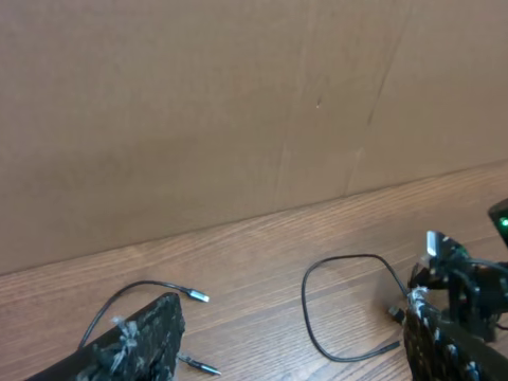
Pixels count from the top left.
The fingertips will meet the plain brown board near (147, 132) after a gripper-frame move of 18.0 cm left, 4.5 cm down and 32.6 cm forward.
